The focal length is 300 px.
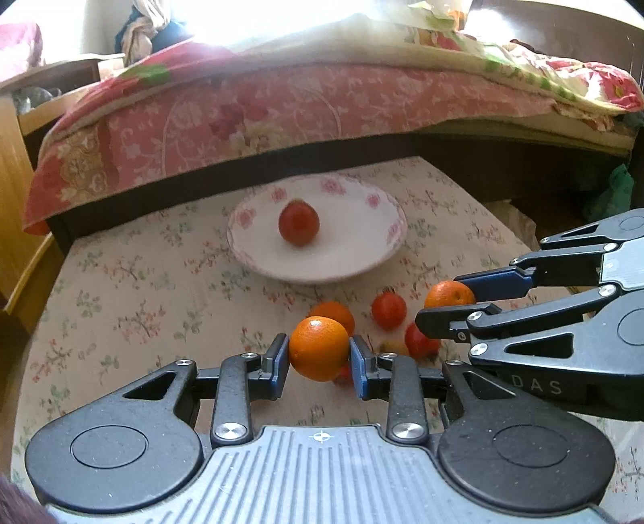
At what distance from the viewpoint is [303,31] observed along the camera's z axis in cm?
32.8

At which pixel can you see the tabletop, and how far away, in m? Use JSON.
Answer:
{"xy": [133, 282], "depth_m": 0.285}

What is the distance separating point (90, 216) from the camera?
0.34 m

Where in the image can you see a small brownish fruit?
(392, 346)

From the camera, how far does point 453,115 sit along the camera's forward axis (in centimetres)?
42.0

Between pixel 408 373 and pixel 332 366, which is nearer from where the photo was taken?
pixel 408 373

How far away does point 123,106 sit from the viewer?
0.29 m

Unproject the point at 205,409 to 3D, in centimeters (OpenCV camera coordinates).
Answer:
(-8.4, 9.9, 19.0)

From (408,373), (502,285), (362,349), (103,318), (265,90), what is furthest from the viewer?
(265,90)

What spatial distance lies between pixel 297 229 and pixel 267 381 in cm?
20.7

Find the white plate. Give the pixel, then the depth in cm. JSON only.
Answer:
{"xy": [354, 258], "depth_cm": 29.4}

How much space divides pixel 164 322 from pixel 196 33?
8.837ft

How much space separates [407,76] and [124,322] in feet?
1.62

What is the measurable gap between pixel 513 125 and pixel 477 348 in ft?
1.93

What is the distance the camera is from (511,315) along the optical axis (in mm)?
103

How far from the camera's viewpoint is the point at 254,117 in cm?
35.5

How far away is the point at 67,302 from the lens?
0.26 metres

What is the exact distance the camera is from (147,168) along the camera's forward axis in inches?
13.46

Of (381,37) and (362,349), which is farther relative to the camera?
(381,37)

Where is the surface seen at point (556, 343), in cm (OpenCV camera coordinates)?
(7.8, 2.3, 7.6)

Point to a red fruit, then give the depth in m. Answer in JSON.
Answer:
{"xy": [388, 310], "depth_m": 0.231}
